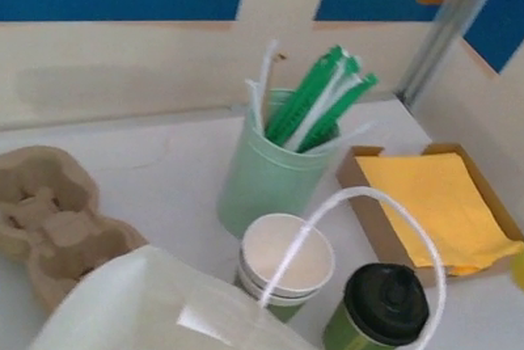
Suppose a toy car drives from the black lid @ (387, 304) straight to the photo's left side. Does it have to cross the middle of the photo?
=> yes
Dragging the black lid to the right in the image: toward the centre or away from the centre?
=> away from the centre
